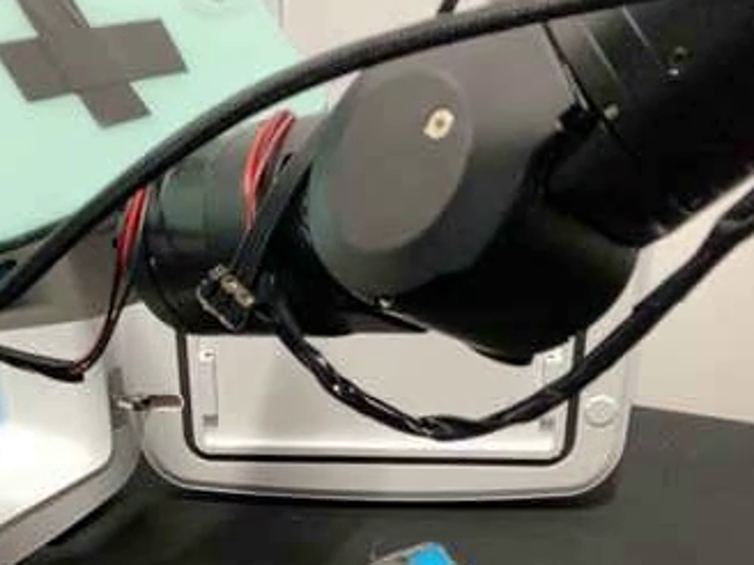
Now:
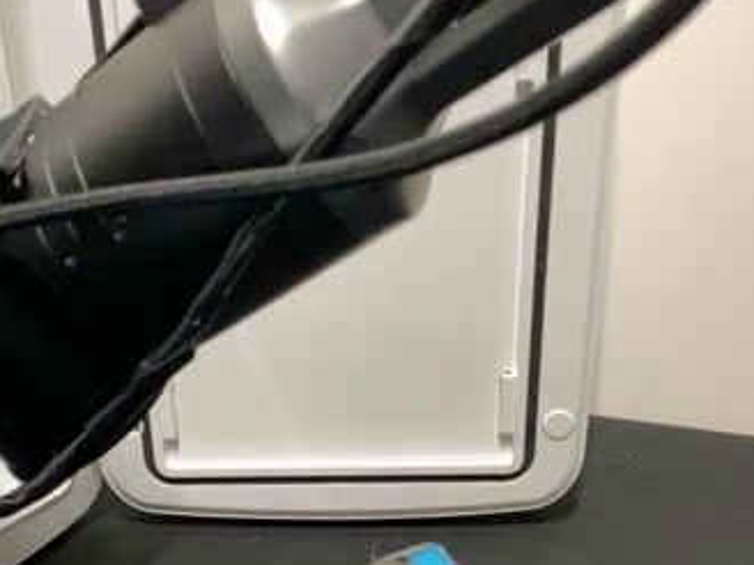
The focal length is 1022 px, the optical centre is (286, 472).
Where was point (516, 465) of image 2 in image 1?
[555, 450]
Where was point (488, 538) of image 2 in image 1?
[520, 523]
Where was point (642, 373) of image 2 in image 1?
[681, 362]
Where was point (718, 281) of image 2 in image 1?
out of view
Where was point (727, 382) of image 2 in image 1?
out of view
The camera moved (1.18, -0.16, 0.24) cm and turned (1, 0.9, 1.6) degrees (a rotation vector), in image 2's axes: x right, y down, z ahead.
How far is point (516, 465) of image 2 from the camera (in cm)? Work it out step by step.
Match in image 1: (555, 450)
Lens distortion: small
Without the rotation = (555, 450) rotated by (-1, -0.9, -1.6) degrees = (537, 461)
Parallax in x = 537 − 516 = 21 px
Pixels from centre = 537 − 286 = 251 px
Depth = (focal length × move right − pixels from centre × move ahead) ÷ parallax = (1022 × 1.18 − 251 × 0.24) ÷ 21 = (1205.96 − 60.24) ÷ 21 = 1145.72 ÷ 21 = 54.6 cm
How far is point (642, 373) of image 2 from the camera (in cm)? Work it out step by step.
Match in image 1: (681, 362)
Lens distortion: small
Without the rotation = (681, 362) rotated by (-1, -0.9, -1.6) degrees = (659, 370)
Parallax in x = 659 − 642 = 17 px
Pixels from centre = 659 − 286 = 373 px
Depth = (focal length × move right − pixels from centre × move ahead) ÷ parallax = (1022 × 1.18 − 373 × 0.24) ÷ 17 = (1205.96 − 89.52) ÷ 17 = 1116.44 ÷ 17 = 65.7 cm
